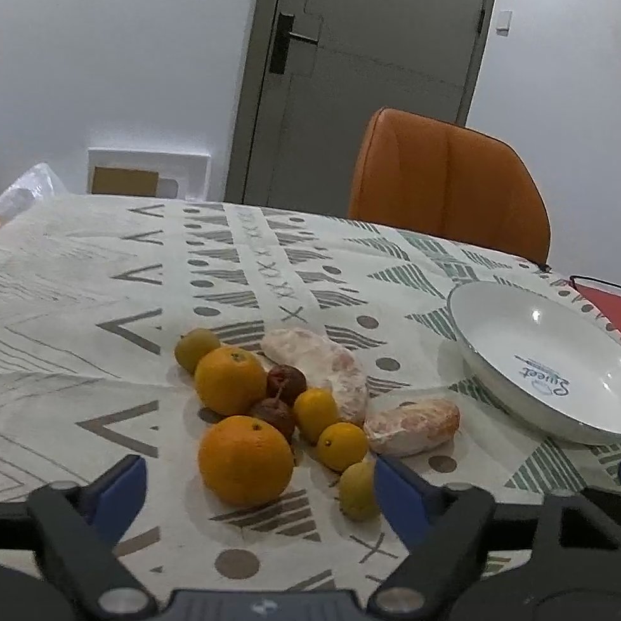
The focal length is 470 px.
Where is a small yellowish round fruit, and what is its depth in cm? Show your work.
Position in the image: (342, 443)
Endpoints: (324, 464), (360, 427)
Span in pixels = √((360 - 324)² + (464 - 427)²) = 52 px
Real span ≈ 2.6 cm
Depth = focal length × real span / span in pixels = 470 × 2.6 / 52 = 23.5 cm
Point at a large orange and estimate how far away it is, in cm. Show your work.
Position in the image: (243, 458)
Endpoints: (198, 461), (293, 461)
Span in pixels = 293 - 198 = 95 px
Real span ≈ 4.2 cm
Depth = focal length × real span / span in pixels = 470 × 4.2 / 95 = 20.8 cm
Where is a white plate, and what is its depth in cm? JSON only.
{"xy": [543, 360], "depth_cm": 36.5}
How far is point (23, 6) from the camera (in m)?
1.202
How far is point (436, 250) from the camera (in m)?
0.561
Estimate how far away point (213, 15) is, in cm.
133.7
